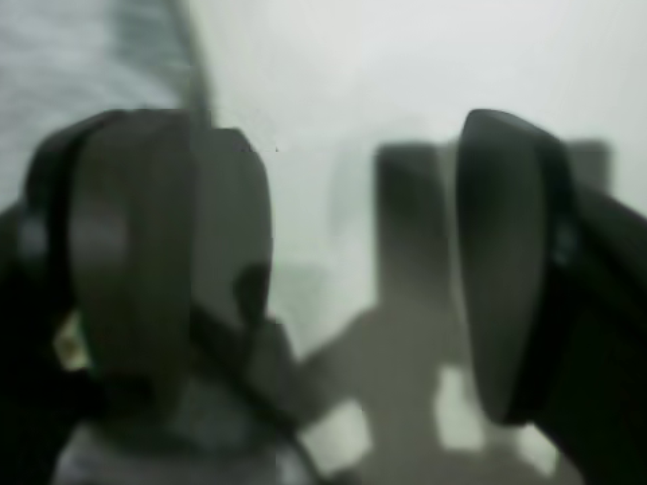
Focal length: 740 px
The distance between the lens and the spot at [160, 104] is 0.136 meters.
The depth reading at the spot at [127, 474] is 0.147 meters.
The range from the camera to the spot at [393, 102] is 0.130 meters.
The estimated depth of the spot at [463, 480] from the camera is 0.137 meters.
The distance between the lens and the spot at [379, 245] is 0.134 meters.
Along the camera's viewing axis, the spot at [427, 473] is 0.138 meters out.
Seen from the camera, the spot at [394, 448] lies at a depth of 0.139 meters.
